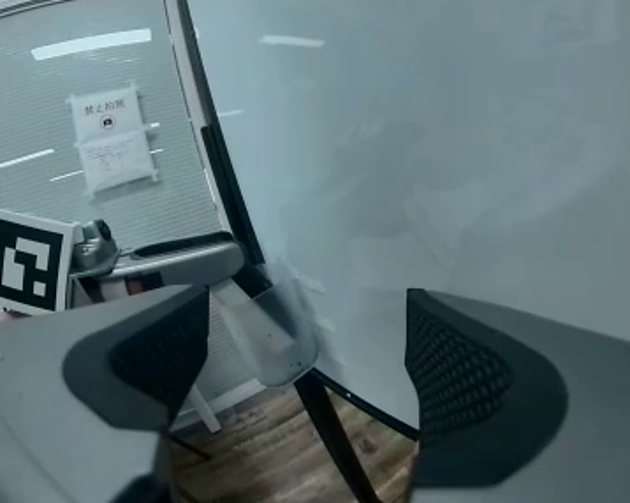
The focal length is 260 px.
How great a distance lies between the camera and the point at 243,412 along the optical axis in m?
1.357

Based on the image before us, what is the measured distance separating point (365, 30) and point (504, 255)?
0.114 metres

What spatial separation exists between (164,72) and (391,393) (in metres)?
1.460

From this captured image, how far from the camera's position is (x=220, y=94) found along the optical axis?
0.744 feet

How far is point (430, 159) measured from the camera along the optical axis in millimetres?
103

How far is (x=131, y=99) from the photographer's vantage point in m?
0.934

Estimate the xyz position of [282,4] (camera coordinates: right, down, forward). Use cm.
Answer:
(-1.9, -14.7, 11.5)

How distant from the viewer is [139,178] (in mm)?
1029

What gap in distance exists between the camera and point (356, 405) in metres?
0.276

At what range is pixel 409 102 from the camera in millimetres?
96

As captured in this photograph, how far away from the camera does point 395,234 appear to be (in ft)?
0.457

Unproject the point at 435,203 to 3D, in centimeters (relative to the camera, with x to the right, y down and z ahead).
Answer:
(5.3, -1.9, 11.2)

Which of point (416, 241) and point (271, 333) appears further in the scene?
point (271, 333)

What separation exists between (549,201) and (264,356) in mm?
233

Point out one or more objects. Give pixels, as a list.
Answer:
- clear whiteboard box [266,329]

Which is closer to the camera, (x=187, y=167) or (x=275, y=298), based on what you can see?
(x=275, y=298)

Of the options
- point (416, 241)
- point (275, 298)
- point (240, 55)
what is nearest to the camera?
point (416, 241)

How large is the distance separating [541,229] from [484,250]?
0.025 meters
